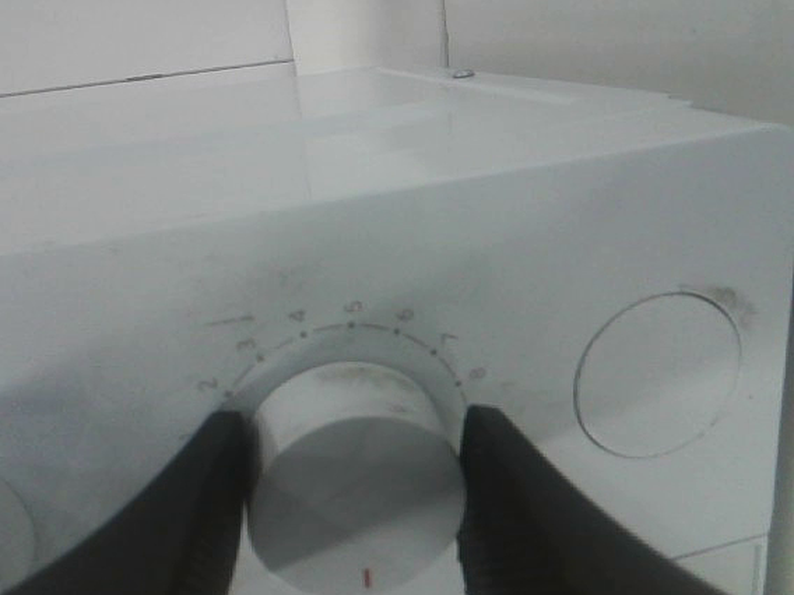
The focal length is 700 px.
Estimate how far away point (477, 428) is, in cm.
11.0
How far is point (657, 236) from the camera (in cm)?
12.7
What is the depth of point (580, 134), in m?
0.134
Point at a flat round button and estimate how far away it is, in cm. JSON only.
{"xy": [654, 373], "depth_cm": 13.6}
